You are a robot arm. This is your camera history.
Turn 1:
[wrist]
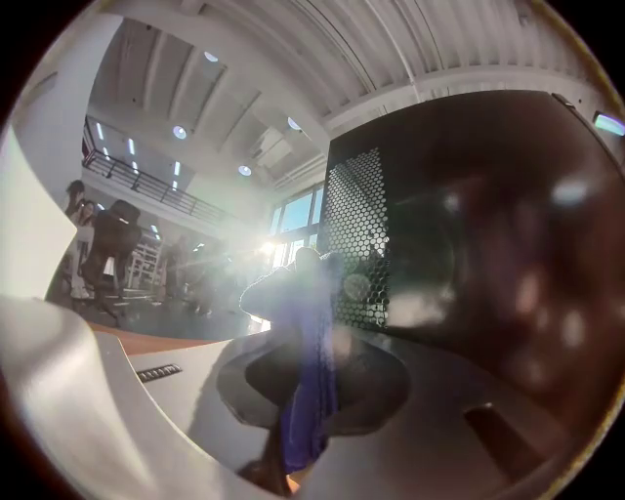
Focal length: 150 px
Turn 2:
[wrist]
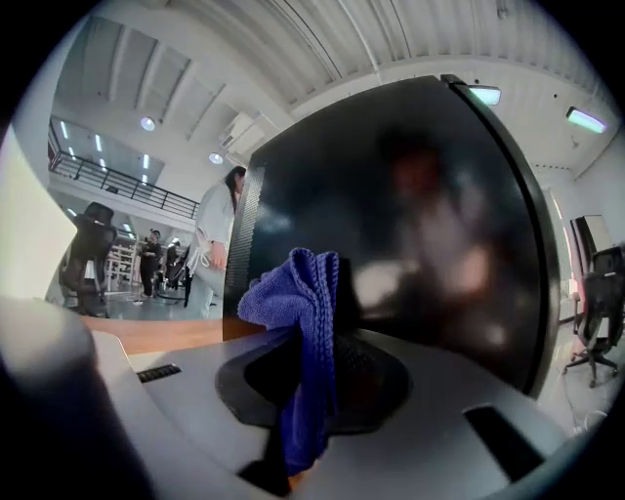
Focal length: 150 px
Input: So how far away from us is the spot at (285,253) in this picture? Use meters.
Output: 0.14
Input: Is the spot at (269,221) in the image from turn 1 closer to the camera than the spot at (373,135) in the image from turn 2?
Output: No
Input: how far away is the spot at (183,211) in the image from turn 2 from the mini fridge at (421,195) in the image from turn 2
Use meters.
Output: 7.12
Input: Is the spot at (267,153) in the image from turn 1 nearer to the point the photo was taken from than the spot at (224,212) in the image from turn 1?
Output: Yes
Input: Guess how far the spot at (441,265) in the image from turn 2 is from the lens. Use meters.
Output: 0.07
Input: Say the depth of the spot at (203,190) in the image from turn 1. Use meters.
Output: 4.83
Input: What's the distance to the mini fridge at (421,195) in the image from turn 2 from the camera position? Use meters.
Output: 0.09
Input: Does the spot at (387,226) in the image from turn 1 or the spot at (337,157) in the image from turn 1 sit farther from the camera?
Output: spot at (337,157) in the image from turn 1
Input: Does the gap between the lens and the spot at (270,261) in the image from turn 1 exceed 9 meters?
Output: No
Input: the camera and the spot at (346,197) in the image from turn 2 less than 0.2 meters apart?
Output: Yes
